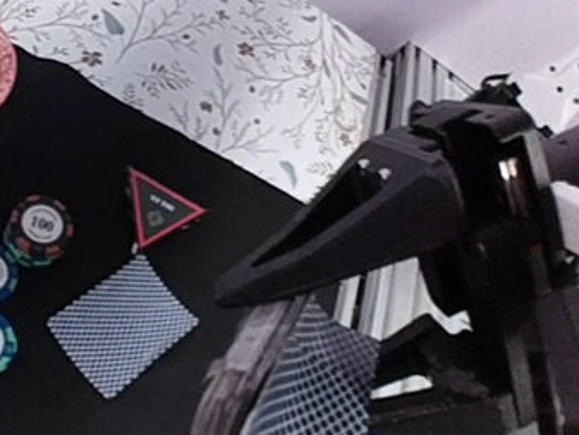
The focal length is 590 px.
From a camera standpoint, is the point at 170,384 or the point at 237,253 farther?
the point at 237,253

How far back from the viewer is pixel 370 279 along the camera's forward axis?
0.50m

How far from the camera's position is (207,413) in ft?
0.43

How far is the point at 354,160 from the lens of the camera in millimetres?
197

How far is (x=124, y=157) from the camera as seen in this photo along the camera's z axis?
1.365 ft

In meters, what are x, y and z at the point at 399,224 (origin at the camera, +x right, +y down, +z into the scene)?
(0.029, 0.002, 0.154)

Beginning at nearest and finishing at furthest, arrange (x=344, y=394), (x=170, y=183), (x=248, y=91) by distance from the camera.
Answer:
(x=344, y=394), (x=170, y=183), (x=248, y=91)

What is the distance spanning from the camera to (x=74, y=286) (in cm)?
35.0

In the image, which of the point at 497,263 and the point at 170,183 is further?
the point at 170,183

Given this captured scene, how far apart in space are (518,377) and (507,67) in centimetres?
67.8

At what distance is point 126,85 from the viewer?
0.45m

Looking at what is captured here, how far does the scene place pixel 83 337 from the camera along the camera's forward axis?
13.31 inches

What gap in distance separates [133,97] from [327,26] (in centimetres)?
28.9

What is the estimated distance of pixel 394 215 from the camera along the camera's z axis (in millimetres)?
154

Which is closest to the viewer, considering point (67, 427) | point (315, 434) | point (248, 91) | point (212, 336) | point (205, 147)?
point (315, 434)

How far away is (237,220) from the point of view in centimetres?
44.7

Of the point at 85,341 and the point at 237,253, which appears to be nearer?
the point at 85,341

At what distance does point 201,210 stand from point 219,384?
0.966 feet

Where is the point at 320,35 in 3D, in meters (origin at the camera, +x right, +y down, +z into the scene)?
(0.038, -0.202, 0.635)

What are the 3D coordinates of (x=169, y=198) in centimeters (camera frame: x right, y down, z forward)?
(-8.5, -1.3, 41.0)

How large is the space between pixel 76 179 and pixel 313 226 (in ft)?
0.82

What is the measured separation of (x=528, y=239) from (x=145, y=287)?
276 millimetres

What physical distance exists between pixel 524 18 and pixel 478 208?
0.63m
